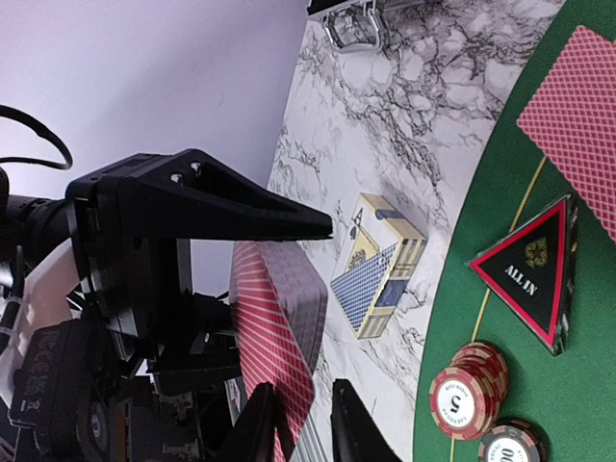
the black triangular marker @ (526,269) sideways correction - right by 10 cm
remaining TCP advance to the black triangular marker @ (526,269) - 4 cm
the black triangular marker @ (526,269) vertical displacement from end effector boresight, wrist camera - up by 2 cm
